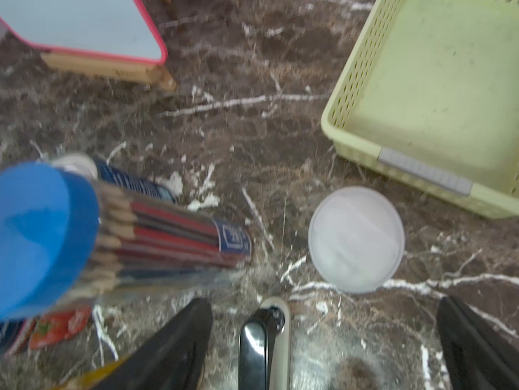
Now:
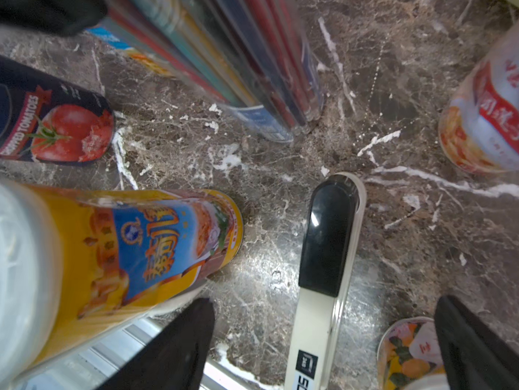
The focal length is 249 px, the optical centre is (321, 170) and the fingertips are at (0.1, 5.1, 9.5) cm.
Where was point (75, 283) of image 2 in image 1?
out of view
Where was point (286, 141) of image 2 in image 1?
[229, 281]
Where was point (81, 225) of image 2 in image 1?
out of view
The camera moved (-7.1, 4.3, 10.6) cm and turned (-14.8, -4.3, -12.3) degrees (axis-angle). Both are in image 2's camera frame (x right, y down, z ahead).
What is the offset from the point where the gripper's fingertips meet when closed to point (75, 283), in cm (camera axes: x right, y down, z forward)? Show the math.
In image 1: out of view, so can't triangulate
Estimated depth ≈ 8.7 cm
Right of the camera ≈ -8.6 cm
Down from the camera ≈ 3.7 cm
Offset = (right, down, depth) − fingertips = (-8.6, 3.7, 8.7) − (0.1, 5.1, 9.5) = (-8.7, -1.4, -0.8) cm
Between the fingers? no
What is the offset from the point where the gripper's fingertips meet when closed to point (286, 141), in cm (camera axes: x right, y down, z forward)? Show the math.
In image 1: (229, 281)
Lens distortion: small, but non-square pixels can throw off triangulation
Estimated depth ≈ 20.7 cm
Right of the camera ≈ -2.9 cm
Down from the camera ≈ -2.2 cm
Offset = (right, down, depth) − fingertips = (-2.9, -2.2, 20.7) − (0.1, 5.1, 9.5) = (-3.0, -7.3, 11.2) cm
Between the fingers? no
